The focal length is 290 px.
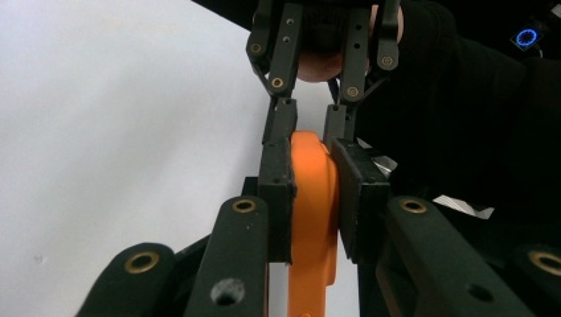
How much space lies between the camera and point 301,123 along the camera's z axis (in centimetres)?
37.7

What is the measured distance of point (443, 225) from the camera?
6.5 cm

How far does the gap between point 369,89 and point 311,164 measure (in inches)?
2.60

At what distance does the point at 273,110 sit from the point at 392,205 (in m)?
0.086

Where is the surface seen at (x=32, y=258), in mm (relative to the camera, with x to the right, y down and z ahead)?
(-156, 63, 179)

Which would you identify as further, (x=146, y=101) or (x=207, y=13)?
(x=207, y=13)

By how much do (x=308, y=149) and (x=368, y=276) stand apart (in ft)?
0.774

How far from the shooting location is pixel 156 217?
0.228 m

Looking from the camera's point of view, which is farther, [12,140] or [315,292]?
[12,140]

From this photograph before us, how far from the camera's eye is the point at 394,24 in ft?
0.452

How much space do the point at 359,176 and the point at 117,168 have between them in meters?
0.222

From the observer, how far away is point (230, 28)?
438mm

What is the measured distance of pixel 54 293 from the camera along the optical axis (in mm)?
174

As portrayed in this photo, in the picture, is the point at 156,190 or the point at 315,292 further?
the point at 156,190

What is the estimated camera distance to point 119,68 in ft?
0.984

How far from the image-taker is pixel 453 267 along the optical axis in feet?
0.170

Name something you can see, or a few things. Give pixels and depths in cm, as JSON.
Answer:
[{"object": "orange case", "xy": [311, 198], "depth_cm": 8.9}]

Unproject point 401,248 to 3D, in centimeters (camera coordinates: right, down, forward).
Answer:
(2.7, 2.0, 6.4)
